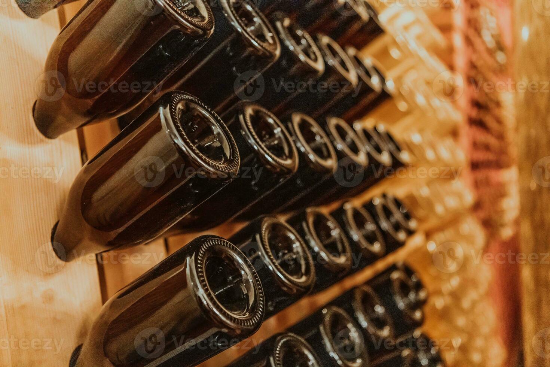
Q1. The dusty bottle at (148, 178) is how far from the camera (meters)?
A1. 0.607

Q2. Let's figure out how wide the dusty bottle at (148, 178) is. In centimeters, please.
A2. 8.9

